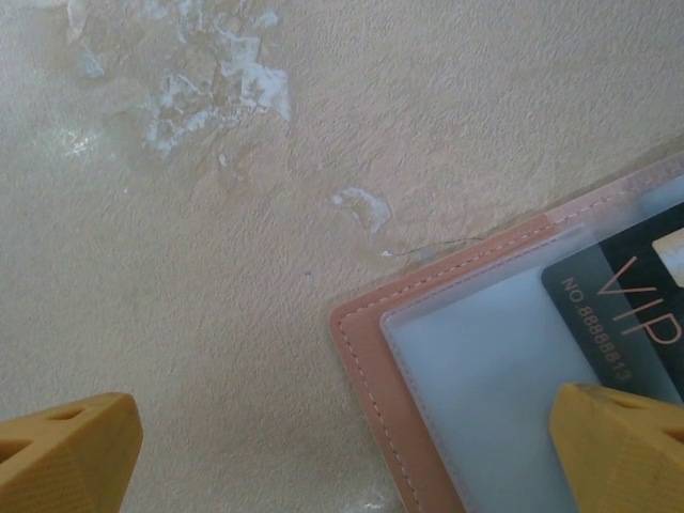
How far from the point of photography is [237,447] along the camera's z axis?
109 mm

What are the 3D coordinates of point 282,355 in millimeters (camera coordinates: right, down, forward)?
(-14, 26, 108)

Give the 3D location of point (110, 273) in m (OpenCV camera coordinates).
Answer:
(-0.064, 0.005, 0.116)

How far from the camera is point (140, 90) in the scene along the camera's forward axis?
11.7 cm

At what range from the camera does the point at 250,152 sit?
0.111 m

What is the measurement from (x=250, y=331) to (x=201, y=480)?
4.2 cm

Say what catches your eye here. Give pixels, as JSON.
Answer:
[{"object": "clear sleeve", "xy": [481, 374]}]

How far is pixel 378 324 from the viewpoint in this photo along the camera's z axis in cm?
10.4

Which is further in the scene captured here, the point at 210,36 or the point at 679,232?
the point at 210,36

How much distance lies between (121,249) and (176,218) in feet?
0.062

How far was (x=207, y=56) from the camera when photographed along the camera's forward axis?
11.4 centimetres

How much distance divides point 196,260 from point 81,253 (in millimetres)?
35

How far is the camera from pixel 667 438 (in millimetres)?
66

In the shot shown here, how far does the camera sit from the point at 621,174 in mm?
97

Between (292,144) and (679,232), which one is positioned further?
(292,144)

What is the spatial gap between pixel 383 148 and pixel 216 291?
58 mm

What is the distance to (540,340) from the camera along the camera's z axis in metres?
0.095
